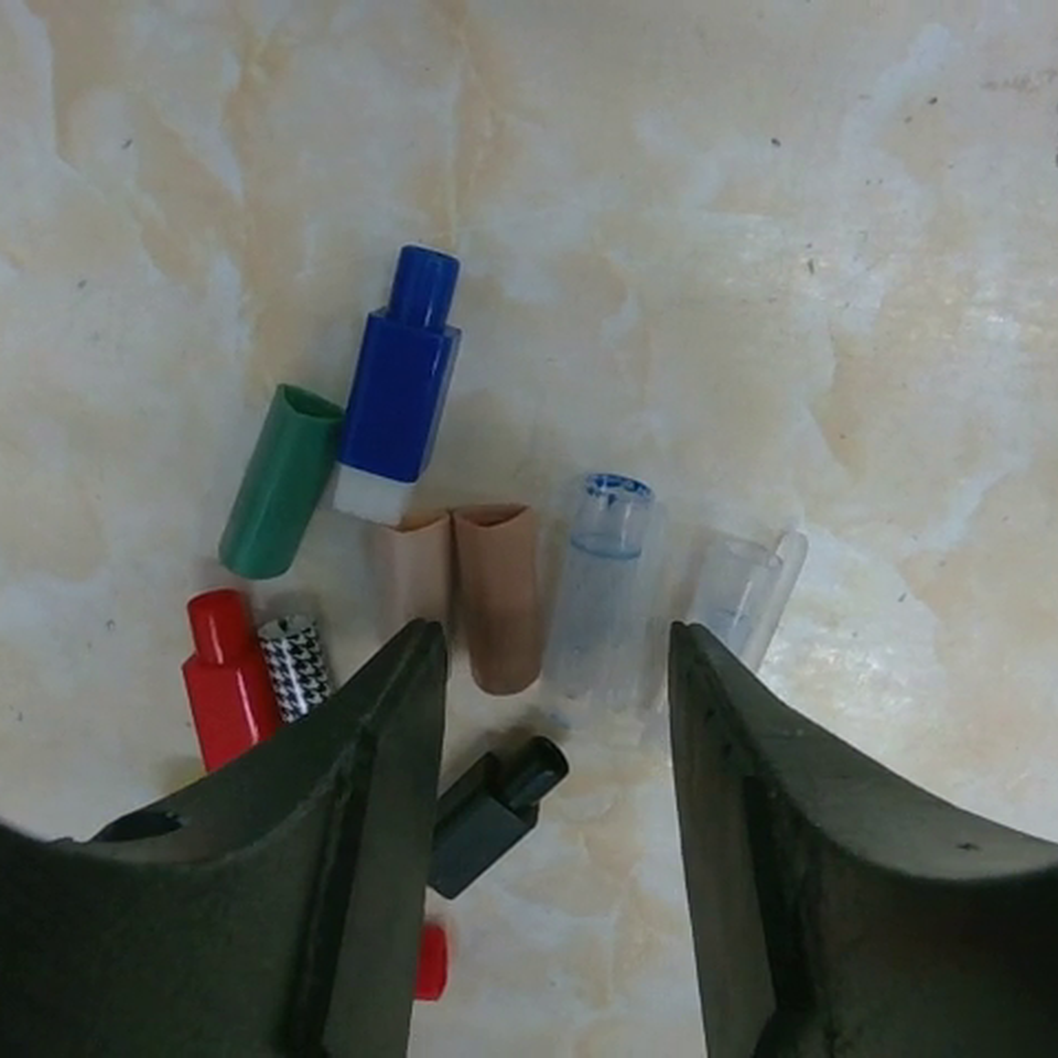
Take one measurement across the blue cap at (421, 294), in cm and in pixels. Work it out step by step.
Physical size ≈ 1.1 cm
Endpoints: (414, 324), (432, 249)
Apparent size = √((432 − 414)² + (324 − 249)²) = 77 px
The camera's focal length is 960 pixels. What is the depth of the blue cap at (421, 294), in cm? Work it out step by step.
Depth = focal length × physical size ÷ apparent size = 960 × 1.1 ÷ 77 = 13.7 cm
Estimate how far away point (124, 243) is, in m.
0.147
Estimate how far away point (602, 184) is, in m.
0.140
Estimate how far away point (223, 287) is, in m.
0.149
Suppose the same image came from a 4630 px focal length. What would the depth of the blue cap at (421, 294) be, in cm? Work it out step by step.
Depth = focal length × physical size ÷ apparent size = 4630 × 1.1 ÷ 77 = 66.1 cm
